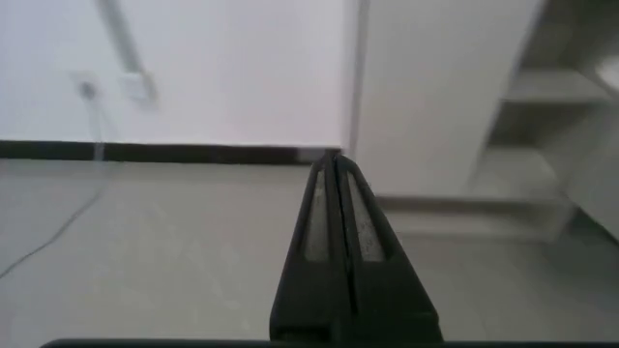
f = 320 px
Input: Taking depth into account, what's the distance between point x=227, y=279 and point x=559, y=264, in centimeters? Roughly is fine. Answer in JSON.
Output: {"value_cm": 70}
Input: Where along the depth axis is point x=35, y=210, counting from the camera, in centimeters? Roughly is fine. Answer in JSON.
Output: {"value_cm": 81}
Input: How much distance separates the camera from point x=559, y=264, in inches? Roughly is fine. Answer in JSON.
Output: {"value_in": 26}
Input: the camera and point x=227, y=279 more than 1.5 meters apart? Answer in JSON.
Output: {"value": false}
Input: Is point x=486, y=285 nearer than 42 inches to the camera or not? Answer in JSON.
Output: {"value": true}
